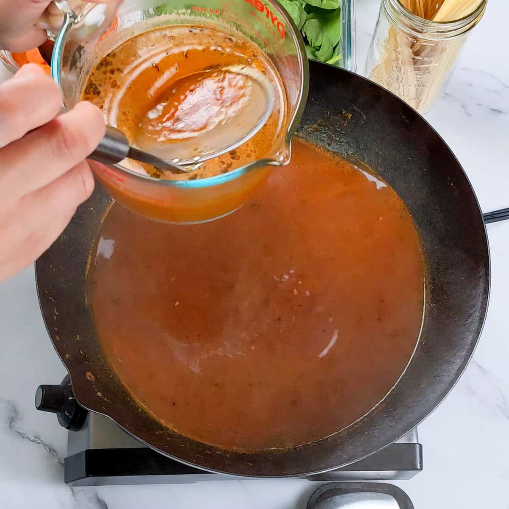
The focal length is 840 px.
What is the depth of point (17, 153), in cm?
43.6
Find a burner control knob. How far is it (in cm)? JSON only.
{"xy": [61, 404], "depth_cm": 60.5}
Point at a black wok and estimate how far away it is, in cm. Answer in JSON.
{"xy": [445, 282], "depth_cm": 66.3}
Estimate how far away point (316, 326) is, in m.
0.65
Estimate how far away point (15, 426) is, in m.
0.68
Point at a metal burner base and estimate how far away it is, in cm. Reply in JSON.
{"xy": [150, 466], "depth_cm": 60.9}
